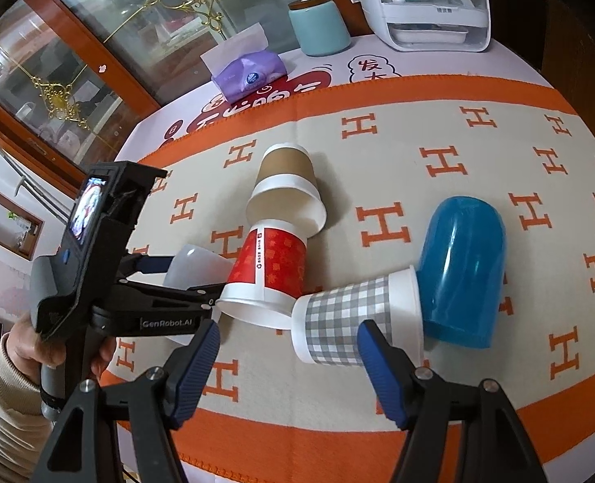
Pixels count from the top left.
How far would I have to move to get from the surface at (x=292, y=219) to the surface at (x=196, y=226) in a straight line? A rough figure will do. ~16 cm
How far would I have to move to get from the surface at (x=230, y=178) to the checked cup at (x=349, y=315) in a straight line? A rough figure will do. ~26 cm
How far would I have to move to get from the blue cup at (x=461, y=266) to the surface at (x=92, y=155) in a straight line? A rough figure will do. ~164 cm
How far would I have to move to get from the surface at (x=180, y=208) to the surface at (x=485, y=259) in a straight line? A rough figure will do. ~37 cm
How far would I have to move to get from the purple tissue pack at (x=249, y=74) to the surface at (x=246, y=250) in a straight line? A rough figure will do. ~39 cm
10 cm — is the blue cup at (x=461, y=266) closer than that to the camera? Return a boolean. False
